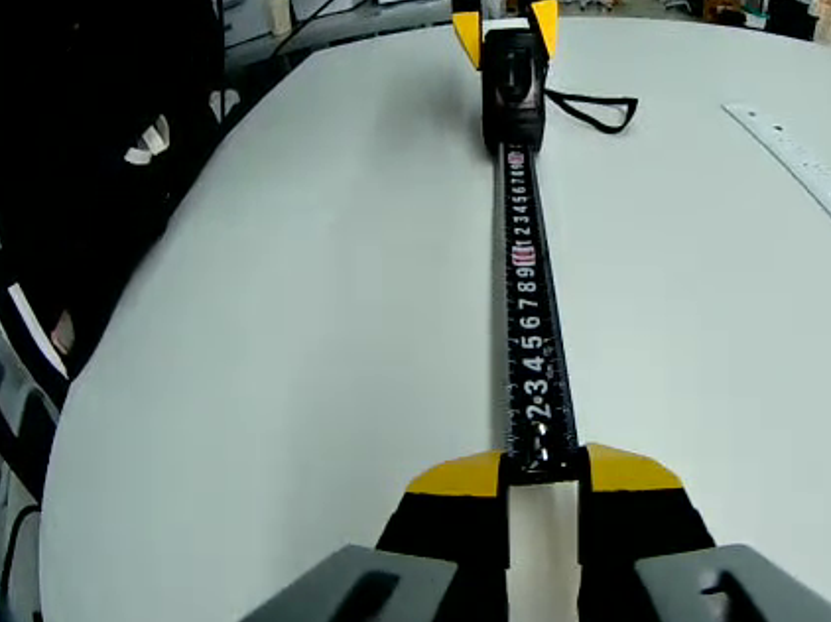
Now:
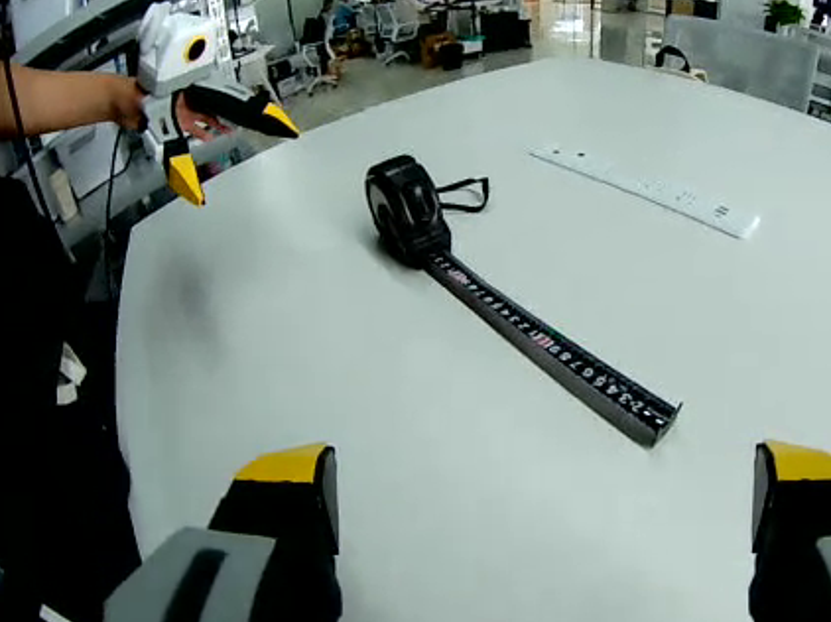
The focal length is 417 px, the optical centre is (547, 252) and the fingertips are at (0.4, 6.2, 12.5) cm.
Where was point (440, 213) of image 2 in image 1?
[540, 105]
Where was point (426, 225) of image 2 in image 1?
[516, 112]
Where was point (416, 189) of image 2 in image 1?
[513, 63]
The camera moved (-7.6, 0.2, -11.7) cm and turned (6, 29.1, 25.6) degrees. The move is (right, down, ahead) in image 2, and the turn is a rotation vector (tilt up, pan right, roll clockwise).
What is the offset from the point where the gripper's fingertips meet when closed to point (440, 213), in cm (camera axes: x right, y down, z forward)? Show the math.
Same point in image 1: (540, 105)
Lens distortion: small
Corrected for the turn = (540, 105) rotated by (-6, -29.1, -25.6) degrees = (248, 201)
Parallax in x = 248 - 440 = -192 px
Pixels from centre = 248 - 547 = -299 px
Depth = (focal length × move right - pixels from centre × move ahead) / parallax = (417 × (-7.6) - (-299) × (-11.7)) / (-192) = (-3169.2 - 3498.3) / (-192) = -6667.5 / (-192) = 34.7 cm
Right of the camera ≈ -9.2 cm
Down from the camera ≈ -3.3 cm
Offset = (right, down, depth) - fingertips = (-9.2, -3.3, 34.7) - (0.4, 6.2, 12.5) = (-9.6, -9.5, 22.2) cm
Between the fingers? no
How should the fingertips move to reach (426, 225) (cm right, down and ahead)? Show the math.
Same point in image 1: (516, 112)
Lens distortion: small
Corrected for the turn = (516, 112) rotated by (-6, -29.1, -25.6) degrees = (220, 218)
Parallax in x = 220 - 426 = -206 px
Pixels from centre = 220 - 547 = -327 px
Depth = (focal length × move right - pixels from centre × move ahead) / parallax = (417 × (-7.6) - (-327) × (-11.7)) / (-206) = (-3169.2 - 3825.9) / (-206) = -6995.1 / (-206) = 34.0 cm
Right of the camera ≈ -10.2 cm
Down from the camera ≈ -2.3 cm
Offset = (right, down, depth) - fingertips = (-10.2, -2.3, 34.0) - (0.4, 6.2, 12.5) = (-10.6, -8.5, 21.5) cm
Between the fingers? no
